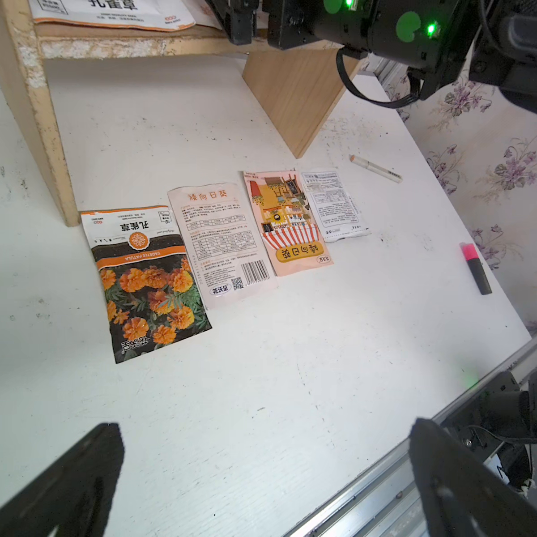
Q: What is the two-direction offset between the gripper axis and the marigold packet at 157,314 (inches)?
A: left 5.1 inches, down 4.8 inches
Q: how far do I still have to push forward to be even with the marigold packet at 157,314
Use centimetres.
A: 23.1 centimetres
